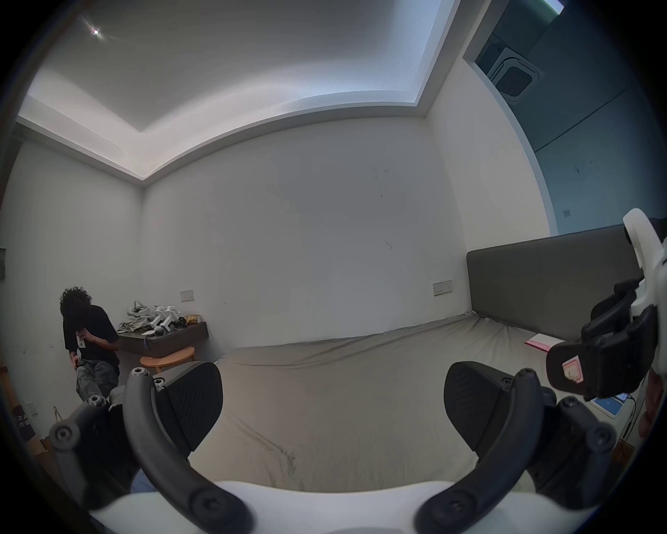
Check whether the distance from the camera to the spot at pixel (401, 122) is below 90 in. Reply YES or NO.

YES.

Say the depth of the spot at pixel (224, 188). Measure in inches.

58.7 in, roughly.

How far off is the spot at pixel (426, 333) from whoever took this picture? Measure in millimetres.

Around 1194 mm.

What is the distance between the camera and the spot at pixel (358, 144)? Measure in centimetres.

That's 145.6 cm.

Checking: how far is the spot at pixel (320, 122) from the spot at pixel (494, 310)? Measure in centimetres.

roughly 207.1 cm

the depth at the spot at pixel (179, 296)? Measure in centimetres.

Roughly 148.6 cm from the viewpoint.

